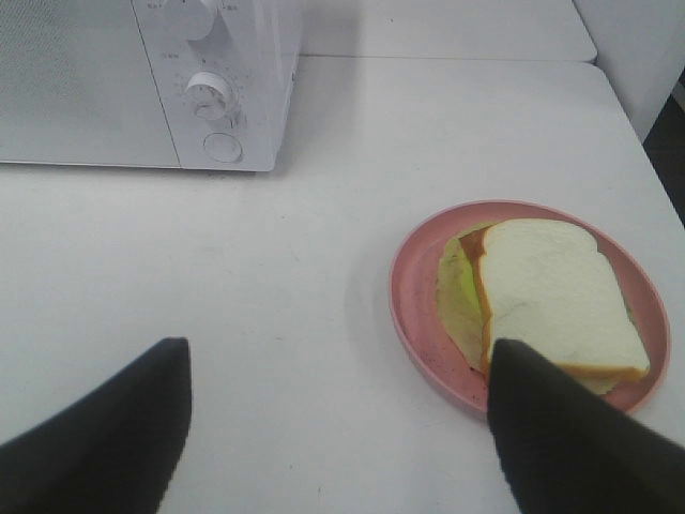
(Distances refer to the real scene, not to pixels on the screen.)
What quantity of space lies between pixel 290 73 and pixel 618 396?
446 mm

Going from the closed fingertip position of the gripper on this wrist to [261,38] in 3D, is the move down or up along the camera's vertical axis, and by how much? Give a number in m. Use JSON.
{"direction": "up", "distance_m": 0.193}

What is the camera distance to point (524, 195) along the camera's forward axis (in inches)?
21.05

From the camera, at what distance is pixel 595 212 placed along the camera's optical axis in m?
0.521

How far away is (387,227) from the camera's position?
505 millimetres

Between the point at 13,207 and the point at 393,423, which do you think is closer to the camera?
the point at 393,423

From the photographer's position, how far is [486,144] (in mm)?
587

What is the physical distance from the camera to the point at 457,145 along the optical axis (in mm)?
585

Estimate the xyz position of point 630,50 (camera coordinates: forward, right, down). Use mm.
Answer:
(636, 340, -219)

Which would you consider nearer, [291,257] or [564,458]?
[564,458]

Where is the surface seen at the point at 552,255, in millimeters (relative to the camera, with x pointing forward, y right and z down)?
(418, 164, 15)

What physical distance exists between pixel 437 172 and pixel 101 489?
0.508 m

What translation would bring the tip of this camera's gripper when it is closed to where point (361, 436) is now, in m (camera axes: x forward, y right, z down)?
(0.256, 0.013, 0.109)

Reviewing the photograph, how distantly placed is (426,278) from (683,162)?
1717mm

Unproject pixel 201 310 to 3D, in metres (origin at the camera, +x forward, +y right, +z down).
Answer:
(0.445, -0.117, 0.061)

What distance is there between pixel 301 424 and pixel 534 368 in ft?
1.012

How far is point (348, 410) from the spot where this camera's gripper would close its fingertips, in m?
0.285

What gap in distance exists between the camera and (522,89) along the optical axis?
656 millimetres

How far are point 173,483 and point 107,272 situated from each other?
19.7 centimetres

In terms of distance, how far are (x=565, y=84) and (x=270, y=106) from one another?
0.389m

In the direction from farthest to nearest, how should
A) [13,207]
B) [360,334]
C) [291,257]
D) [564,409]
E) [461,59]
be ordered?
[461,59] > [13,207] > [291,257] > [360,334] > [564,409]

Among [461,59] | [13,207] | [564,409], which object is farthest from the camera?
[461,59]

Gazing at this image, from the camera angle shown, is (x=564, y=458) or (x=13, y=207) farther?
(x=13, y=207)

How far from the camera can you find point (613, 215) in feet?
1.700

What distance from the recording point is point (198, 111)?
0.458 meters

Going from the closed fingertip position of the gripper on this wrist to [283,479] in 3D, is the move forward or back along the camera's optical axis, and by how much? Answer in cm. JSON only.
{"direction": "forward", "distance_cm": 23.8}

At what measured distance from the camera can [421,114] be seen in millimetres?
622
